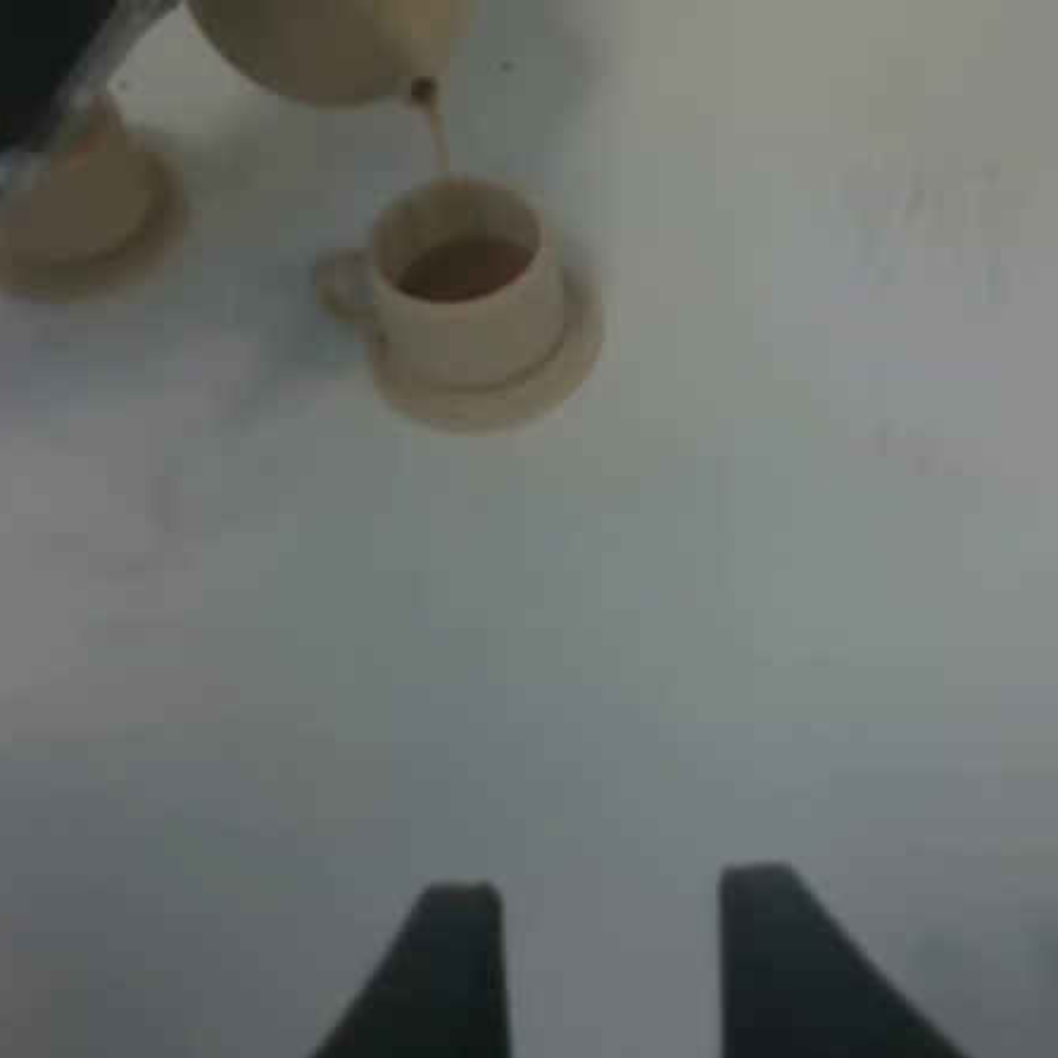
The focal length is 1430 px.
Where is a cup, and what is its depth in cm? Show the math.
Location: (483, 343)
Endpoints: (390, 210), (524, 377)
Span in pixels = sqrt((524 - 390)^2 + (377 - 210)^2) = 214 px
Real span: about 5.6 cm
Distance from the camera = focal length * real span / span in pixels = 1430 * 5.6 / 214 = 37.4 cm
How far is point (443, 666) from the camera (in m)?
0.347
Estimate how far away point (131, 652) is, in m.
0.361
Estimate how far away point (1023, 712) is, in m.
0.320
